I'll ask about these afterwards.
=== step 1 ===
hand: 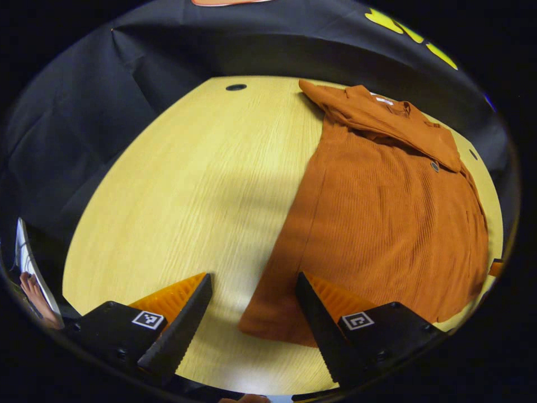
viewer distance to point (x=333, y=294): 10.3 cm
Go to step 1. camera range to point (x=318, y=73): 37.0 cm
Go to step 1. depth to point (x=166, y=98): 29.4 cm
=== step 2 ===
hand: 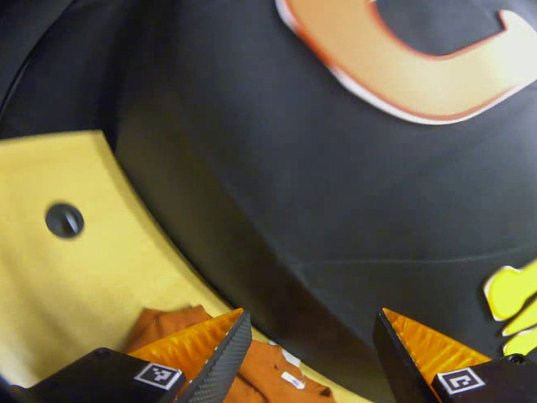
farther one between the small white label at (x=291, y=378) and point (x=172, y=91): the small white label at (x=291, y=378)
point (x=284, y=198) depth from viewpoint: 25.6 cm
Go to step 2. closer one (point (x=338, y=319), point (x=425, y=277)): point (x=425, y=277)
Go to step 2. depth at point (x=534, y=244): 17.7 cm
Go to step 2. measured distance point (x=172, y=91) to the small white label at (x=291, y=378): 49.2 cm
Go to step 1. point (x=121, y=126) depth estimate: 24.5 cm
